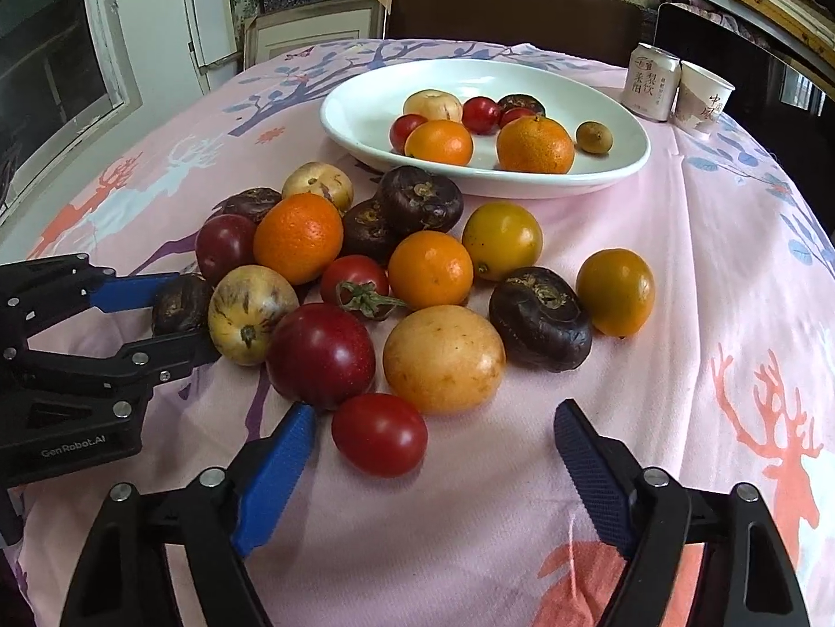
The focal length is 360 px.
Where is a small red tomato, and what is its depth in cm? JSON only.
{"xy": [379, 434], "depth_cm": 10.4}
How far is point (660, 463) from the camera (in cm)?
10.8
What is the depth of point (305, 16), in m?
0.915
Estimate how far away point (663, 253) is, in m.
0.180
